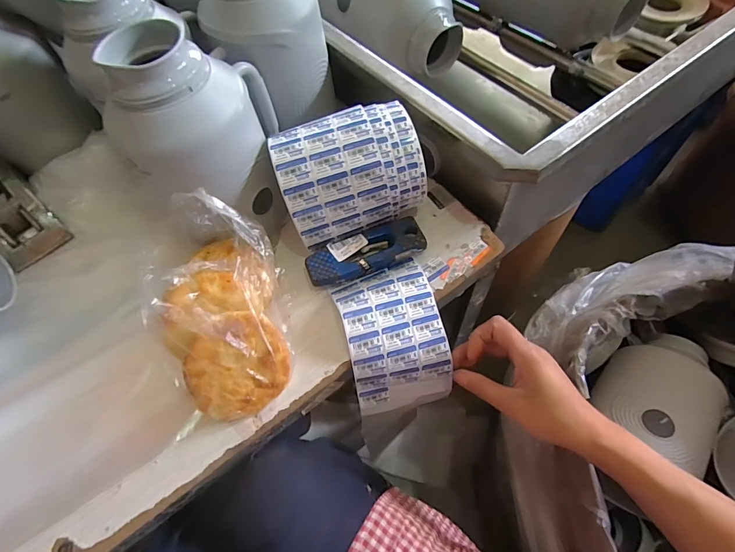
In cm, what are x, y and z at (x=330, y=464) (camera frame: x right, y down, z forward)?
(-3.6, 18.4, 38.7)

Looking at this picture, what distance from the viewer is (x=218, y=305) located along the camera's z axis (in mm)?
385

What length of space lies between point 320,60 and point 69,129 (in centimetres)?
32.2

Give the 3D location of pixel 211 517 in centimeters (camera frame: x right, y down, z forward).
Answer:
(-15.2, 23.5, 38.6)

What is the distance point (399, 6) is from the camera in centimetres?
54.6

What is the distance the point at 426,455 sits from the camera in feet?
2.825

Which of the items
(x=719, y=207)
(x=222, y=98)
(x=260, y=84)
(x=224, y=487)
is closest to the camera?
(x=222, y=98)

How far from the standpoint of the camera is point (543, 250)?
0.796m

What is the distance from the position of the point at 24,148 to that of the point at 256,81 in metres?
0.310

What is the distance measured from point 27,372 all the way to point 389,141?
0.437m

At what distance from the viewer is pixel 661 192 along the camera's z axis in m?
1.254

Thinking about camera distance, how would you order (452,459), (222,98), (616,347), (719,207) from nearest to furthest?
1. (222,98)
2. (616,347)
3. (452,459)
4. (719,207)

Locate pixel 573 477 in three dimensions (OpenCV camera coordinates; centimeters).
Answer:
(22.7, 22.2, 43.8)

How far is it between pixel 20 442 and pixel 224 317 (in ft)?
0.751

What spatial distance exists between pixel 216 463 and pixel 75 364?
0.615 ft

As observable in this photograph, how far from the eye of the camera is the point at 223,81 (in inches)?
13.96

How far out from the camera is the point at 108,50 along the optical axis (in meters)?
0.319

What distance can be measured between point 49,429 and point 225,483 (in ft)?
0.578

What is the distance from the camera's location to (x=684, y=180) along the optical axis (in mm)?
1169

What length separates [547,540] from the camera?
46.0 cm

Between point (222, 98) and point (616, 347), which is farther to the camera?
point (616, 347)

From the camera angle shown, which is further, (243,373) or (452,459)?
(452,459)

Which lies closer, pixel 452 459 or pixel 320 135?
pixel 320 135
